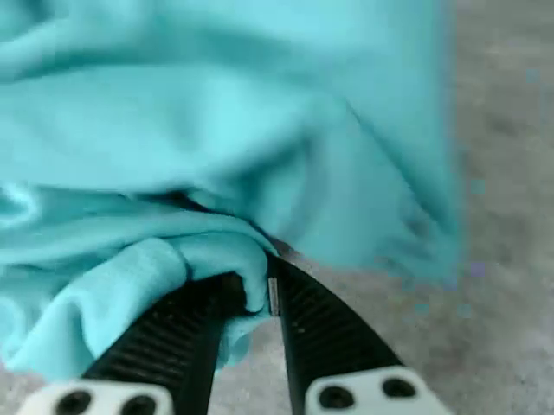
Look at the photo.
Ranking the point at (533, 190) and the point at (308, 341) by depth, the farther comes out as the point at (533, 190).
Between the point at (347, 364) and the point at (467, 65), the one lying at greater depth is the point at (467, 65).
From where the picture was taken, the point at (455, 117) is about 0.14 meters away.
The Euclidean distance from the point at (308, 341) to the point at (347, 364) measures 0.01 meters.
From where the picture was taken, the point at (521, 90) is about 0.14 meters away.
Seen from the camera, the point at (531, 159) lies at a depth of 0.15 meters.
The straight-line distance between the point at (467, 65) and the point at (521, 90) is 0.02 meters.
